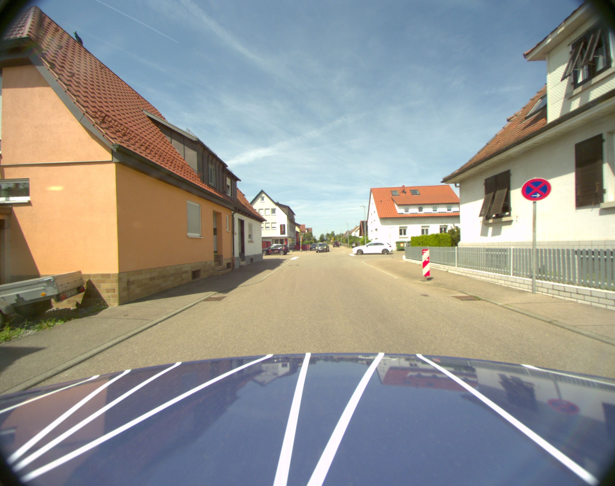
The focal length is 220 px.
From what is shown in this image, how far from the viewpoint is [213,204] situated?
1030cm

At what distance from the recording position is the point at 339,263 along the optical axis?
643 inches

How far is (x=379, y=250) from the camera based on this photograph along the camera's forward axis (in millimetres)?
23827

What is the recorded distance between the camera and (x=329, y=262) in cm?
1781

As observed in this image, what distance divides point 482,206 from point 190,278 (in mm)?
12311

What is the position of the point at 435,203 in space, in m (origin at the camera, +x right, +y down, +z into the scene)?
(16.59, -5.39, 28.15)

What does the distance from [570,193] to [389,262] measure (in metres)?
10.0

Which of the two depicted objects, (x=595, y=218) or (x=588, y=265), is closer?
(x=588, y=265)

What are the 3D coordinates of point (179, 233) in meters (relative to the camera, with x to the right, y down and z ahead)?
(-4.72, -0.44, 7.89)

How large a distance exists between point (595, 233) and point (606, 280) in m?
1.44

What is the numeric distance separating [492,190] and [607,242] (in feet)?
12.6

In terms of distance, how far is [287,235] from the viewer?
4210cm

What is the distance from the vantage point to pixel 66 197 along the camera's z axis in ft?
17.5

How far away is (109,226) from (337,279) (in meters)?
7.79

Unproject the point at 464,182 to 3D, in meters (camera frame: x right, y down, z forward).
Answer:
(7.16, -2.90, 9.91)

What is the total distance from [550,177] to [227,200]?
13.2 meters

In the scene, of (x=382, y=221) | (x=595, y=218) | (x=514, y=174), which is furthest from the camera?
(x=382, y=221)

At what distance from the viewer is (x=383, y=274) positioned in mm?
10738

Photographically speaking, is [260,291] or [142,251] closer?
[142,251]

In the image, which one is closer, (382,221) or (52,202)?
(52,202)

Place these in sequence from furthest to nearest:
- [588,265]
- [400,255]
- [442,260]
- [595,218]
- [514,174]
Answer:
[400,255] → [442,260] → [514,174] → [595,218] → [588,265]

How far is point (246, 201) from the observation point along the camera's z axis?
19.7m

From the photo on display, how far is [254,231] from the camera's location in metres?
17.5
